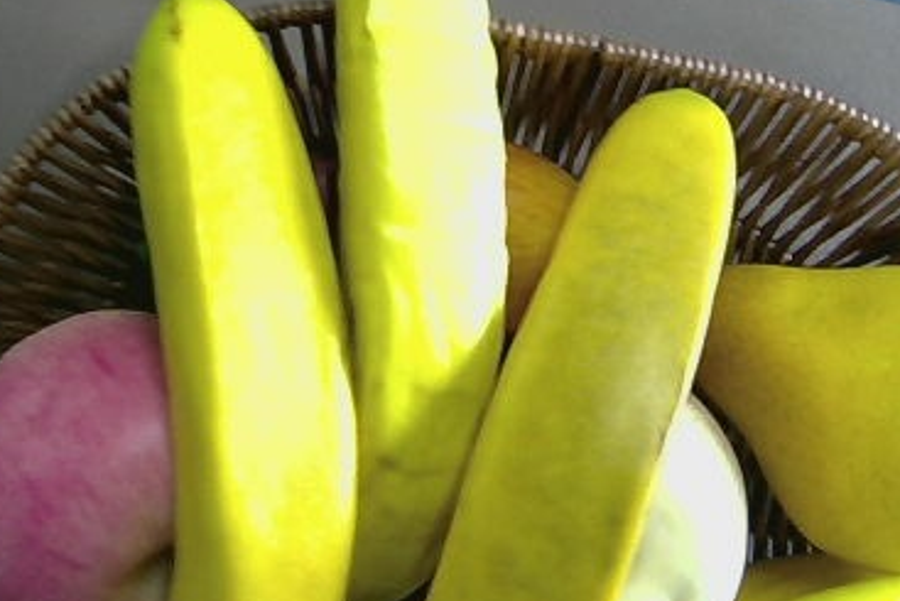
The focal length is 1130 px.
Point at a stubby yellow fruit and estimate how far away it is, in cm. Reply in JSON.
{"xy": [898, 393], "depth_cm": 26.3}
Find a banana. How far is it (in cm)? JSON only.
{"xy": [604, 356], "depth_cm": 24.3}
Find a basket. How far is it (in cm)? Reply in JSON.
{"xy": [837, 190], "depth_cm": 31.7}
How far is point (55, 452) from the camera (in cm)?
25.2
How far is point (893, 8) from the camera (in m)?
0.35
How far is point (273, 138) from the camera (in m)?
0.26
